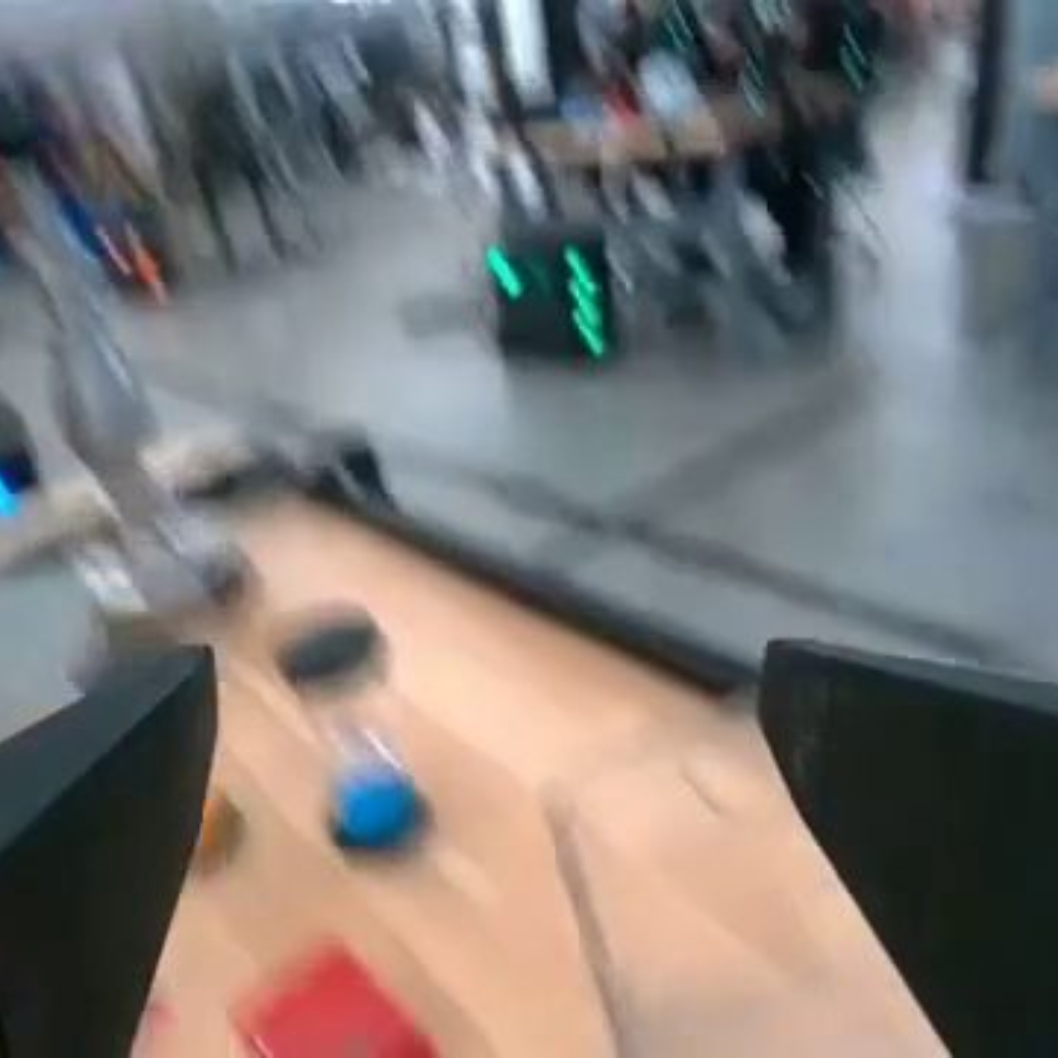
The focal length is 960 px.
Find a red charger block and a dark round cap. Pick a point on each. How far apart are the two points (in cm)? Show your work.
Red charger block: pixel (327, 1015), depth ≈ 31.5 cm
Dark round cap: pixel (333, 645), depth ≈ 38.7 cm
Difference across the image ≈ 11.4 cm
Depth difference = 38.7 − 31.5 = 7.2 cm
Straight-line distance = √(difference across the image² + depth difference²) = √(11.4² + 7.2²) = 13.5 cm
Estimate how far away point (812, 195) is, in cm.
325.8
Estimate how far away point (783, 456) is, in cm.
266.3
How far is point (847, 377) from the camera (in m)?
3.10
